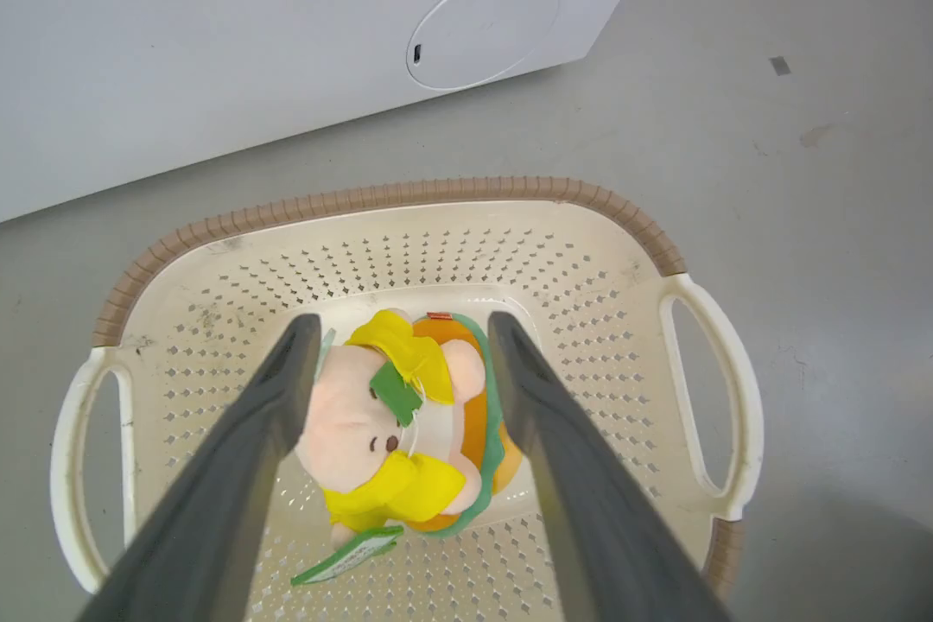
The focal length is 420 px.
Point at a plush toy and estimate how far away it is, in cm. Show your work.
Position in the image: (377, 450)
Edge pixels: (367, 324), (422, 523)
Size in the image = √((422 − 367)² + (523 − 324)²) = 206 px
Physical size ≈ 11.1 cm
Distance = focal length × physical size / size in the image = 420 × 11.1 / 206 = 22.6 cm
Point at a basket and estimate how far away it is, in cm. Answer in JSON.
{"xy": [534, 247], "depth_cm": 26.9}
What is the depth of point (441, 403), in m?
0.240
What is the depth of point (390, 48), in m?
0.287
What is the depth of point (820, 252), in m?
0.372
